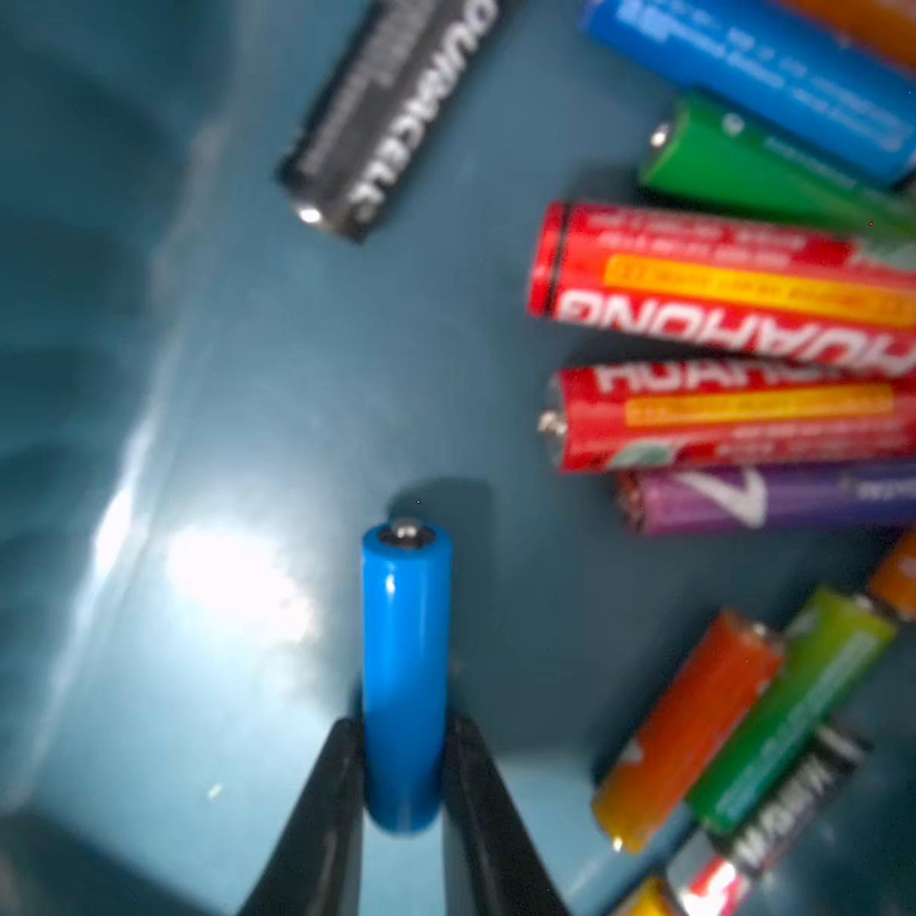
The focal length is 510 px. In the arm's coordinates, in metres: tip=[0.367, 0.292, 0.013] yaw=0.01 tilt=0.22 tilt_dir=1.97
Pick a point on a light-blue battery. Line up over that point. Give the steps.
Light-blue battery: at (405, 635)
Where the gripper would land: (391, 750)
Error right in the image ≈ 0.002 m
Error up in the image ≈ 0.029 m
Image right, in the arm's axes = (cos(yaw), sin(yaw)) = (cos(0.01), sin(0.01)) = (1.000, 0.010)
Image up, in the arm's axes = (-sin(yaw), cos(yaw)) = (-0.010, 1.000)
Move = error right × image right + error up × image up = 0.002 × (1.000, 0.010) + 0.029 × (-0.010, 1.000) = (0.002, 0.029) m
Goal = tip + move = (0.367, 0.292) + (0.002, 0.029) = (0.369, 0.321) m
Distance to move = √(0.002² + 0.029²) = 0.029 m
Lined up before the move (within 0.02 m)? 0.029 ≥ 0.02, so no
